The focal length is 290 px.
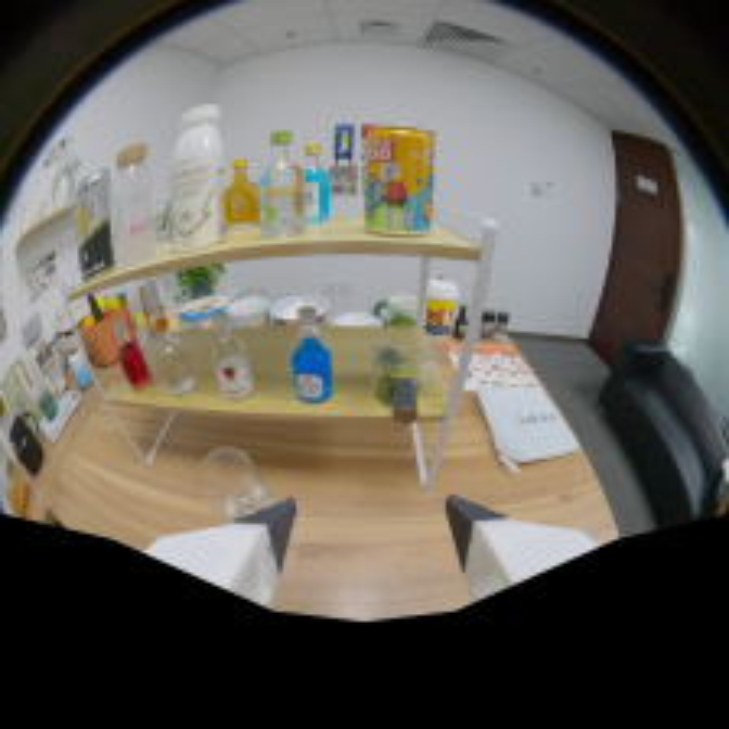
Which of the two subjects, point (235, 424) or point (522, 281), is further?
point (522, 281)

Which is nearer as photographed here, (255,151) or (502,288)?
(255,151)

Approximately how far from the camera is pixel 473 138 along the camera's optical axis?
4.559 ft

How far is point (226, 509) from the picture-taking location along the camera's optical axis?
23.6 centimetres

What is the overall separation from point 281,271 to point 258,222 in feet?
6.118

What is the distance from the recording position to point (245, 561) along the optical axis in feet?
0.225

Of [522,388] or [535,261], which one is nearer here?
[522,388]

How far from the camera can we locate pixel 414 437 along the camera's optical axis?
1.513 ft

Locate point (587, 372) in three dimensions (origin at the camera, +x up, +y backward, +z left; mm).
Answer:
(-53, -1894, -1924)

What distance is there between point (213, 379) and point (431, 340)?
1.837 feet

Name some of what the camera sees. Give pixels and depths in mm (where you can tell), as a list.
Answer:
- wooden table (359, 489): 382 mm
- clear green-capped bottle (281, 183)
- two-level wooden shelf (294, 248): 191 mm
- empty clear glass (229, 480)
- blue bottle (310, 369): 273 mm
- dark chair (665, 427)

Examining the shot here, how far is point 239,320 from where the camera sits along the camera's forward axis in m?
0.643

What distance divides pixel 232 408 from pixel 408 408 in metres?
0.190

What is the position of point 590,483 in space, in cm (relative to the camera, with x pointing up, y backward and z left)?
(-20.9, -35.0, -40.5)

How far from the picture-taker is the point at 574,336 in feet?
7.576

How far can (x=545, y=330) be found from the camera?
89.91 inches

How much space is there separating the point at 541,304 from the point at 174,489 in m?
2.701

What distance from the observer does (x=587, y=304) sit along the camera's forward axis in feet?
6.893
